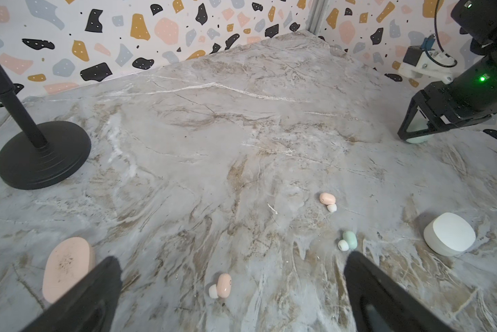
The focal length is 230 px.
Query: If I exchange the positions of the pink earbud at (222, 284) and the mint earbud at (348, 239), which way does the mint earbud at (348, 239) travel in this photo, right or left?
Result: left
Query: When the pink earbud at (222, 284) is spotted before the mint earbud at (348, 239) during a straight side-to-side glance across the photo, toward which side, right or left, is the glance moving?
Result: right
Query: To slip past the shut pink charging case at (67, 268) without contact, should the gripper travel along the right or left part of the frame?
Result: right
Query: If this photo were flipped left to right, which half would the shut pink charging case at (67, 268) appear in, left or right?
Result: right
